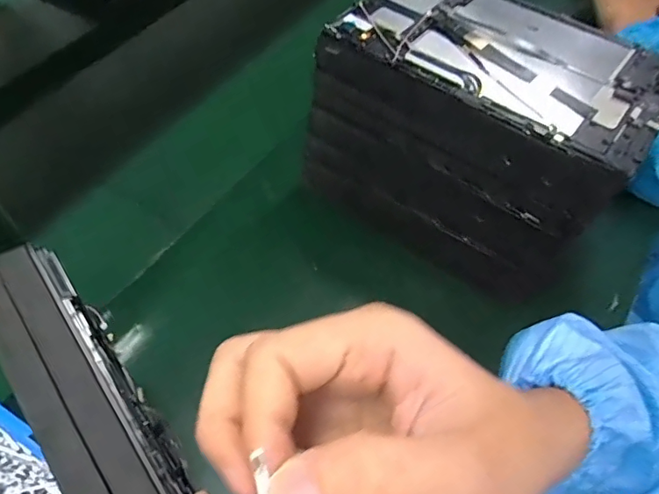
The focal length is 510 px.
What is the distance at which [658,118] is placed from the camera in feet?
1.183

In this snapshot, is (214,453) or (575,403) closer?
(214,453)

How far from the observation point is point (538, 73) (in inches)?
15.40

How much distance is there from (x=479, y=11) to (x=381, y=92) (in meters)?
0.117

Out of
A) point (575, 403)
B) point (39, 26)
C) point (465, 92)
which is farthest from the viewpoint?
point (39, 26)

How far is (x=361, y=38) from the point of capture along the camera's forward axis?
40.3 cm

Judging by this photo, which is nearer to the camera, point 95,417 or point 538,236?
point 95,417

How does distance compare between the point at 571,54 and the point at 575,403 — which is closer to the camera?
the point at 575,403

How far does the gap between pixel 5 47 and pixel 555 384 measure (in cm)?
128.9

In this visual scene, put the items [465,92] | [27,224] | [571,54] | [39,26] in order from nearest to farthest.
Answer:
[465,92] → [571,54] → [27,224] → [39,26]

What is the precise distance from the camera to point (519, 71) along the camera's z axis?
0.393 metres

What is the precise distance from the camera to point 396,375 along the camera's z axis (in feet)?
0.549

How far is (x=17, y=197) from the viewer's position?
0.644m

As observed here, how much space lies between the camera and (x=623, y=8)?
681mm

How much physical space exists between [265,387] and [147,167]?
44.0 centimetres

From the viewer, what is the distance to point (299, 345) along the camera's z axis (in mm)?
163

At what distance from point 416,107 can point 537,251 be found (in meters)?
0.150

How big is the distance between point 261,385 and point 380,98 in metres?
0.306

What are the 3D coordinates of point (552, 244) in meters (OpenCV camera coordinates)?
(0.170, -0.001, 0.403)

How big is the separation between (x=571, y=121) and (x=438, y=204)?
120mm

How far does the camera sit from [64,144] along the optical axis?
2.294 ft

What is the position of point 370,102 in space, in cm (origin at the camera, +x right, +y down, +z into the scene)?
(3.2, -11.4, 41.7)

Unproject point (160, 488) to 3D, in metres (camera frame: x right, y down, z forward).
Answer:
(-0.051, 0.072, 0.146)
